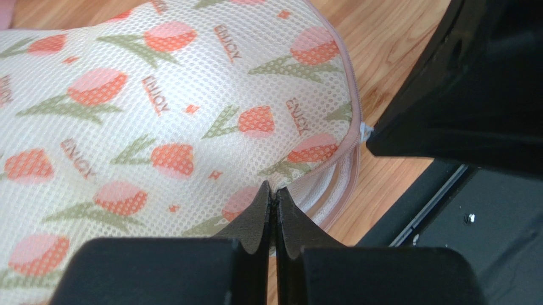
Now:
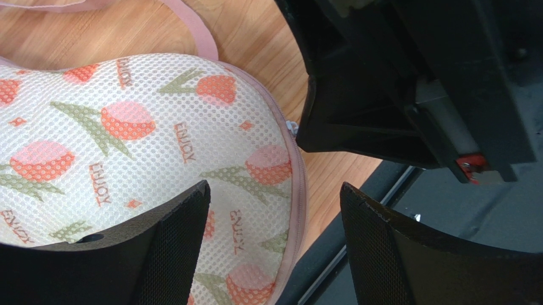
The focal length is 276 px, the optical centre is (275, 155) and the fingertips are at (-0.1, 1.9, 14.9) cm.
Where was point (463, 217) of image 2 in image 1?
[520, 220]
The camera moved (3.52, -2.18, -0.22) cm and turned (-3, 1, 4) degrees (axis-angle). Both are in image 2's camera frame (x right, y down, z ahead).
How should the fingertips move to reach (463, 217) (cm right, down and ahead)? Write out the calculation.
Match in image 1: (520, 220)
Lens distortion: small
With the camera's turn undone = (520, 220) rotated by (3, -1, -4) degrees = (513, 187)
Disparity in x = 513 - 463 = 50 px
Pixels from centre = 513 - 275 = 238 px
Depth = (focal length * move right - pixels from centre * move ahead) / disparity = (276 * 3.52 - 238 * (-0.22)) / 50 = (971.52 - (-52.36)) / 50 = 1023.88 / 50 = 20.5 cm
Right of the camera ≈ 14.2 cm
Down from the camera ≈ 4.6 cm
From the fingertips = (right, down, depth) - fingertips = (14.2, 4.6, 20.5) - (-0.1, 1.9, 14.9) = (14.3, 2.7, 5.6) cm
Would the fingertips close on that exact spot? no
